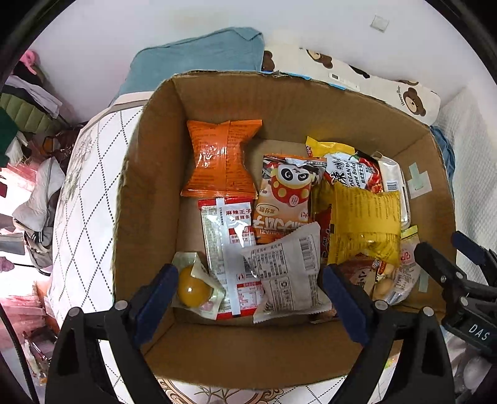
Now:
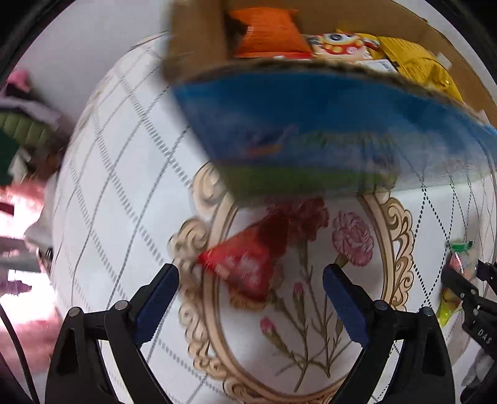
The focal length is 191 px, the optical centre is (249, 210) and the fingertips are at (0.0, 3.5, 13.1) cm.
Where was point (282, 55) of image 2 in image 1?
[222, 198]
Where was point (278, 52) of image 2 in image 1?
[220, 191]
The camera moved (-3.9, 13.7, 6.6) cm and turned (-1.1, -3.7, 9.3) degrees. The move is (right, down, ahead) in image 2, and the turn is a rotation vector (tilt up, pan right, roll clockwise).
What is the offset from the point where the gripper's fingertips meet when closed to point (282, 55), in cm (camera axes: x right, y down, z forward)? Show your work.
Match in image 1: (222, 198)
Lens distortion: too large to triangulate
Estimated depth: about 13.6 cm
Right of the camera: about 3.1 cm
Down from the camera: about -14.9 cm
From the fingertips = (right, down, depth) - fingertips = (3.1, -14.9, 13.6) - (0.0, 3.5, 13.1) = (3.1, -18.4, 0.5) cm
Between the fingers? no
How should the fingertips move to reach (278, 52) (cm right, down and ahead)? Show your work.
Match in image 1: (220, 191)
Lens distortion: too large to triangulate
Estimated depth: about 13.7 cm
Right of the camera: about 2.8 cm
Down from the camera: about -15.5 cm
From the fingertips = (right, down, depth) - fingertips = (2.8, -15.5, 13.7) - (0.0, 3.5, 13.1) = (2.8, -19.0, 0.6) cm
Between the fingers? no
